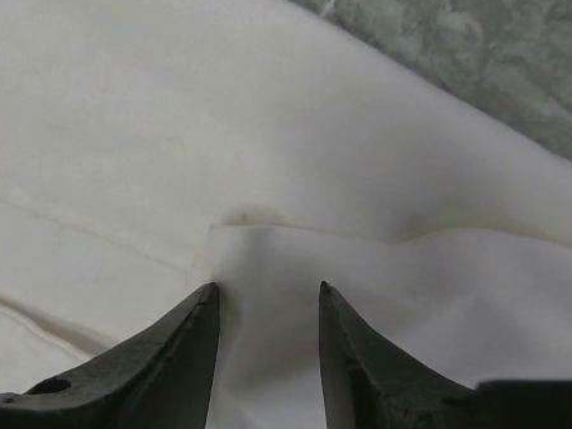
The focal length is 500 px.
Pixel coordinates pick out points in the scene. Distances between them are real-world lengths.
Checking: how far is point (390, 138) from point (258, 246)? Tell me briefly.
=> Around 5.3 centimetres, point to point.
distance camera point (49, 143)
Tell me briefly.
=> About 15.1 centimetres.
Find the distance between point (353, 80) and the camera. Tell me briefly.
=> Roughly 15.0 centimetres from the viewpoint.
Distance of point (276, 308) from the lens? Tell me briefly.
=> About 16.5 centimetres.
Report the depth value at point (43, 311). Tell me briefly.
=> Roughly 17.0 centimetres from the viewpoint.
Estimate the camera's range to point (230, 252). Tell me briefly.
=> The camera is 15.9 centimetres from point (230, 252).
